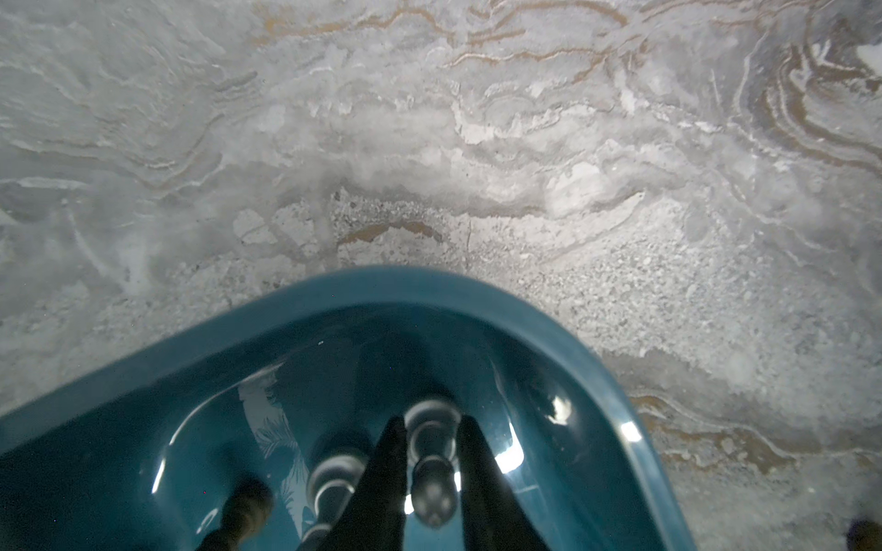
If the end effector wanted to touch the brown pawn at pixel 249,503, how should it shift along each of its own axes in cm? Just the number. Use signs: + is right and up and forward.
[-6.5, -3.2, -0.2]
